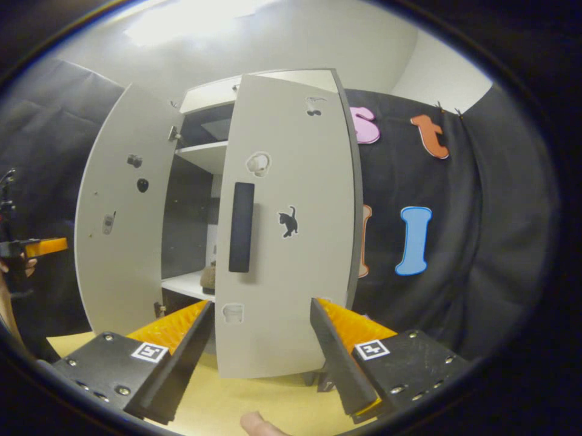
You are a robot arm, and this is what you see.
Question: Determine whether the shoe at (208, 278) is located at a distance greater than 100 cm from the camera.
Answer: nope

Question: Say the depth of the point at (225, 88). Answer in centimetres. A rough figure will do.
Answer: 48 cm

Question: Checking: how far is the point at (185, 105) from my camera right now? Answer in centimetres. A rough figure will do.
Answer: 49 cm

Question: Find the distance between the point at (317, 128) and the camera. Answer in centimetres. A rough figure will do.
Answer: 36 cm

